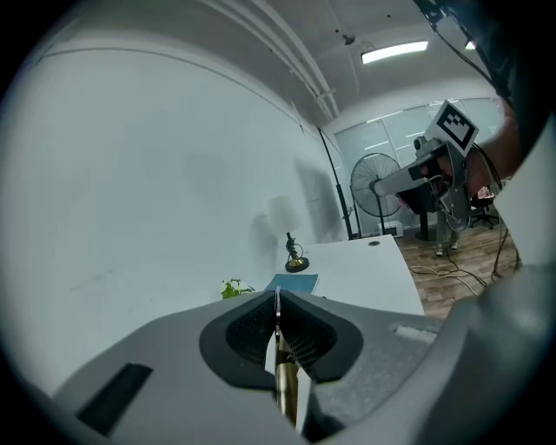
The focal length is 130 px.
Depth reading at the point at (286, 172)? Answer: 1006 mm
Which is more close to camera, the point at (195, 245) or the point at (367, 200)? Answer: The point at (195, 245)
How far back from the point at (250, 173) is the point at (360, 231) along the optical axis? Answer: 1414 mm
Compare the depth of the point at (334, 116) and the point at (353, 289); which is closer to the camera? Answer: The point at (353, 289)
How far apart are the point at (250, 173) and the point at (367, 200) in real space, point to point? Answer: 1496 mm
